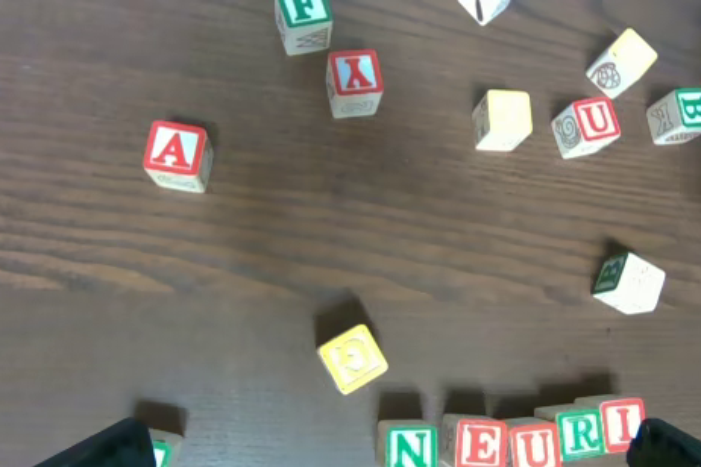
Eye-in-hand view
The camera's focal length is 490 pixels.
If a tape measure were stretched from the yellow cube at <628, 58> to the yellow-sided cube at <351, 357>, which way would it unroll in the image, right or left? left
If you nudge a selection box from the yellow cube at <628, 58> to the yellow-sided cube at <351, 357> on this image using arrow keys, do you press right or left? left
